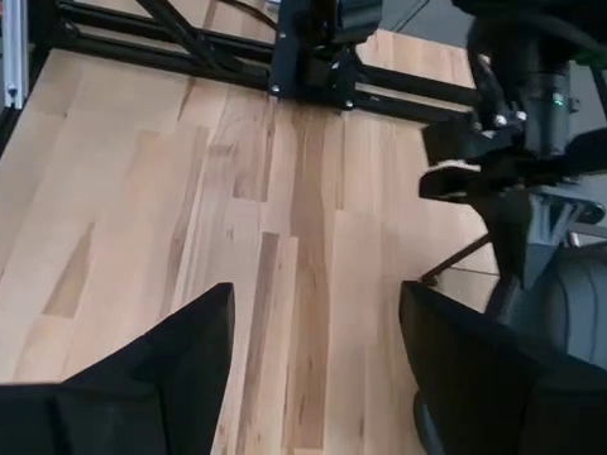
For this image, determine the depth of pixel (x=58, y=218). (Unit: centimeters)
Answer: Estimated at 44.5 centimeters.
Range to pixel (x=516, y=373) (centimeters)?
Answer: 6.3 centimeters or so.
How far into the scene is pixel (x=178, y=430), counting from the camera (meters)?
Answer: Roughly 0.064 meters.
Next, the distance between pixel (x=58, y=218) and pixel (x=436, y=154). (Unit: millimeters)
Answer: ~400 millimeters
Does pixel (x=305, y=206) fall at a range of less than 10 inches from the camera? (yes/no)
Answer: no
